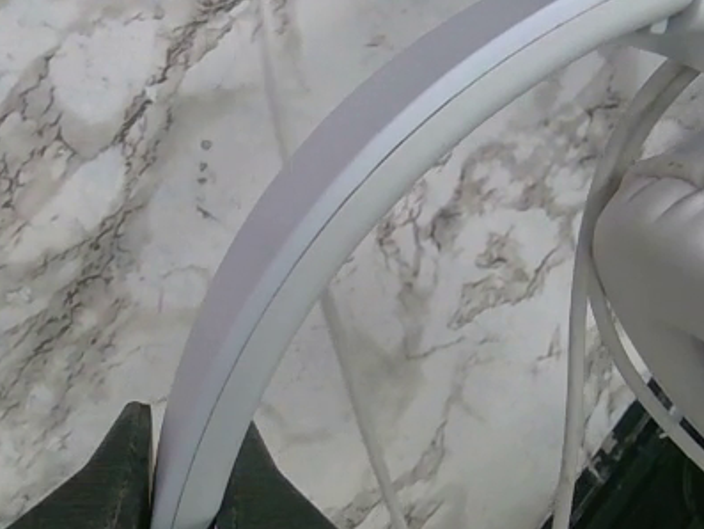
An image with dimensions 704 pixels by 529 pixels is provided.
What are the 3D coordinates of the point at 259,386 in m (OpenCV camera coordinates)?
(-0.011, 0.014, 0.090)

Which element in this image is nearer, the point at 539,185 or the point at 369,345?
the point at 369,345

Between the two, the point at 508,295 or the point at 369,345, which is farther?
the point at 508,295

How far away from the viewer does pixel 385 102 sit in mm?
93

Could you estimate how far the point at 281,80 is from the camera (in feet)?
1.366

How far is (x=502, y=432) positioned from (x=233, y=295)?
363 millimetres

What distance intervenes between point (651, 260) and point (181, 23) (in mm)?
329

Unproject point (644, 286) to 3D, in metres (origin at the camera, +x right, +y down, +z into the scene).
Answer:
(0.045, 0.004, 0.128)

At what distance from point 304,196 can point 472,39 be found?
2.6cm

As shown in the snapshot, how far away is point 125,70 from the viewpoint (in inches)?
14.85

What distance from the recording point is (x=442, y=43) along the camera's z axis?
0.097 meters

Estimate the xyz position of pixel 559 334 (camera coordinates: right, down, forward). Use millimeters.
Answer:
(117, 41, 464)

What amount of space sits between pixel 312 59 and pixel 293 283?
35.9cm

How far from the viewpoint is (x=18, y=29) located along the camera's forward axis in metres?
0.356

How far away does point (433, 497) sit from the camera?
0.404m

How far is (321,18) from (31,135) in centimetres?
17.6

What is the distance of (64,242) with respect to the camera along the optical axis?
0.345 metres

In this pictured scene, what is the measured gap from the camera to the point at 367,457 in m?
0.392

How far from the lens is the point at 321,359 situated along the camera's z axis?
1.285 ft

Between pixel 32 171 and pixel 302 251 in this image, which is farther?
pixel 32 171

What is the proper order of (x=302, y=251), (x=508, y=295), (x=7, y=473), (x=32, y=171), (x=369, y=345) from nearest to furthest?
(x=302, y=251), (x=7, y=473), (x=32, y=171), (x=369, y=345), (x=508, y=295)

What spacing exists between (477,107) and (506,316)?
1.217 feet

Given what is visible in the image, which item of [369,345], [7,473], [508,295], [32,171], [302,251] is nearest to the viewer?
[302,251]
